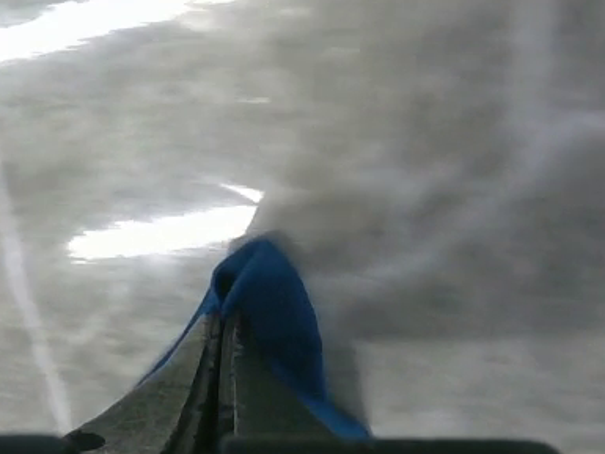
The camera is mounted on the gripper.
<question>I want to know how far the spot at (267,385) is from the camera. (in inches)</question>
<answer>In this image, the depth of the spot at (267,385) is roughly 3.8in.</answer>
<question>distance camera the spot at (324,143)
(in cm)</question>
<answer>Seen from the camera, the spot at (324,143) lies at a depth of 12.7cm.</answer>
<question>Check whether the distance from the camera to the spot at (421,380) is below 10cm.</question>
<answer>No</answer>
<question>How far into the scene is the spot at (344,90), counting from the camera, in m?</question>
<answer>The distance from the camera to the spot at (344,90) is 0.121m.</answer>
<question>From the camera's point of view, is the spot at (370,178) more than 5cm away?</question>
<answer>Yes</answer>
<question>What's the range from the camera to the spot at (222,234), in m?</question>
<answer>Seen from the camera, the spot at (222,234) lies at a depth of 0.141m.</answer>
